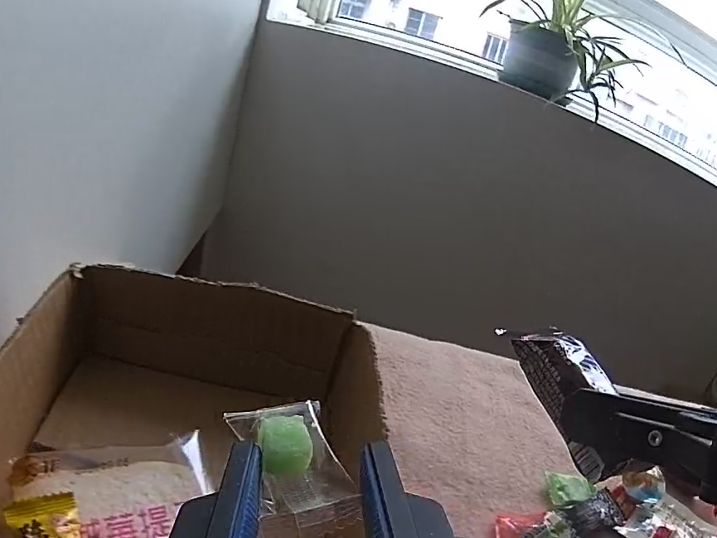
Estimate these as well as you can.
> Which is farther out, the green candy near (281, 438) or the cardboard box near (120, 355)?
the cardboard box
> the green candy near (281, 438), width
Use millimetres.
13 millimetres
> Which is closer to the camera if you compare the potted plant and the yellow candy packet?
the yellow candy packet
> Could you tell me how far apart the potted plant near (558, 55) and the green candy near (281, 438) really are, in millimetres?
840 millimetres
